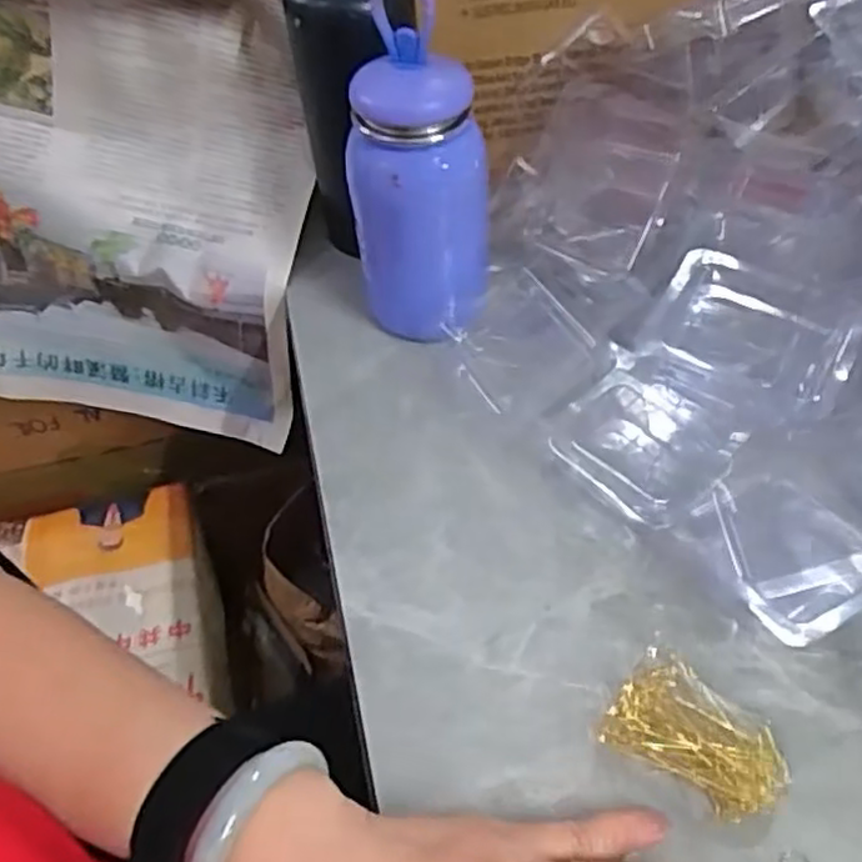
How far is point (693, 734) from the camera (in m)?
0.325
